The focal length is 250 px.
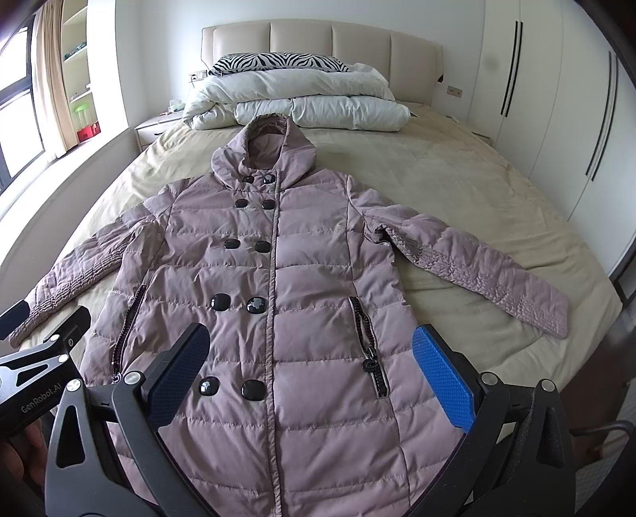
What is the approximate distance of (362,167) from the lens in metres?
0.649

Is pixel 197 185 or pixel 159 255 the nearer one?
pixel 159 255

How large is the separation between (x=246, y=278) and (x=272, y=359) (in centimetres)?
12.4

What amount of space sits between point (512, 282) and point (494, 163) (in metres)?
0.772

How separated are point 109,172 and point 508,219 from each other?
2056 millimetres

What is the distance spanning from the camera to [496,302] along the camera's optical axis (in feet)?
1.064

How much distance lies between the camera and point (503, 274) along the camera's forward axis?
0.353 m

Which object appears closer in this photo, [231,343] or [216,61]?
[231,343]

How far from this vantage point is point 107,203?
0.503m

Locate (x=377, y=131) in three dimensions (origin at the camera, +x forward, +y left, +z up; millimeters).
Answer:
(907, -281, 515)

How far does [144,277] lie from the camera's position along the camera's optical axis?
0.315 meters

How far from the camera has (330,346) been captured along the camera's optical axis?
276 millimetres

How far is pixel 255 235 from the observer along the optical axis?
1.355ft

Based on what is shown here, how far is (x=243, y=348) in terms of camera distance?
0.865ft

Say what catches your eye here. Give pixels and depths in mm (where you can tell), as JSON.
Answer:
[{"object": "padded coat", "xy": [278, 317], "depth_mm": 302}, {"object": "zebra-striped pillow", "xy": [278, 61], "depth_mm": 762}, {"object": "folded white duvet", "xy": [294, 103], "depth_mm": 834}, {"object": "bed", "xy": [476, 206], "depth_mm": 541}, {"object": "zipped pocket", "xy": [369, 345], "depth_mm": 291}, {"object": "headboard", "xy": [318, 40]}]

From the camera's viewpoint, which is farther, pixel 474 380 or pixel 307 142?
pixel 307 142

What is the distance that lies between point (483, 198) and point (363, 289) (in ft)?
1.723

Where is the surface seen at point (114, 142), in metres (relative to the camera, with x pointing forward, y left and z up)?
(1.156, 1.354, 0.783)
